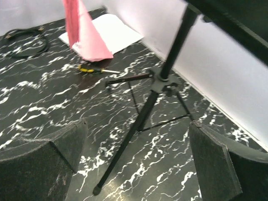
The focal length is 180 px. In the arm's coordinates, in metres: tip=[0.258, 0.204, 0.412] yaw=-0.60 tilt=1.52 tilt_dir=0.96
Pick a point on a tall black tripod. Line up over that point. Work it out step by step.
Tall black tripod: at (153, 96)
Spot straight below the gripper: (111, 200)
Error right in the image ≈ 0.056 m
Error up in the image ≈ 0.154 m
Image right, in the arm's axes = (cos(yaw), sin(yaw)) = (cos(-0.60), sin(-0.60)) = (0.825, -0.565)
Image up, in the arm's axes = (-sin(yaw), cos(yaw)) = (0.565, 0.825)
Move = error right · image right + error up · image up = 0.056 · (0.825, -0.565) + 0.154 · (0.565, 0.825) = (0.133, 0.095) m
New position = tip + move = (0.258, 0.204) + (0.133, 0.095) = (0.391, 0.299) m
Distance to move = √(0.133² + 0.095²) = 0.163 m
Already lined up (within 0.02 m)? 0.163 ≥ 0.02, so no
